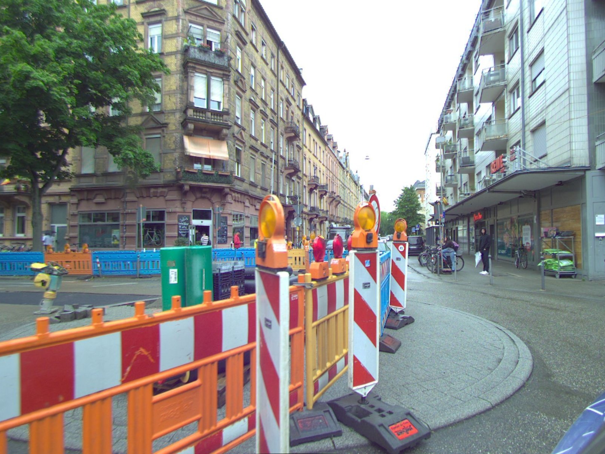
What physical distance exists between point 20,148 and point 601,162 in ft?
73.6

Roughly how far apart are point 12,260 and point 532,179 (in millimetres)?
21546

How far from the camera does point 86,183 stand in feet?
77.0

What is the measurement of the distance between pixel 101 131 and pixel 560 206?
20769 millimetres

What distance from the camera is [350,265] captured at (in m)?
9.71

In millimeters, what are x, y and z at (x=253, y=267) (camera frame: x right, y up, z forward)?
(-2301, -1819, 17488)

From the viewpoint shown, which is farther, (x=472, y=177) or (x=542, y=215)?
(x=472, y=177)

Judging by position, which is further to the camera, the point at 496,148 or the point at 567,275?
the point at 496,148

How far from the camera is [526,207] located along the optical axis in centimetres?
1817

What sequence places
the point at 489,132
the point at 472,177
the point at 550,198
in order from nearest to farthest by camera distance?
the point at 550,198
the point at 489,132
the point at 472,177

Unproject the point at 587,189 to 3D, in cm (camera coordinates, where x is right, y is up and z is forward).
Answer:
(938, 120, 1252)

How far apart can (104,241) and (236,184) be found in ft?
29.2

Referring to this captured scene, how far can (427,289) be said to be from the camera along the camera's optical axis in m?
10.9

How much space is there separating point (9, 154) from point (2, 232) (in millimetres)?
12260

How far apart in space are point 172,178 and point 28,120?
7337 millimetres

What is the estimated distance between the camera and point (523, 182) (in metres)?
15.2

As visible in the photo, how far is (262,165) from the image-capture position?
30389 mm

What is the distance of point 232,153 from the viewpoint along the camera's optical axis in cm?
2415

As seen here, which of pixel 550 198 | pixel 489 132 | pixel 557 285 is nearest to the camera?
pixel 557 285

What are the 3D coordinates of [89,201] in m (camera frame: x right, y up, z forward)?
(-13.53, 1.55, 23.56)

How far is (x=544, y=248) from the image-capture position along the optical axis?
1443 centimetres

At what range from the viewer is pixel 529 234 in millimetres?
17817

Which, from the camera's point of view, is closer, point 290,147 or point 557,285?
point 557,285
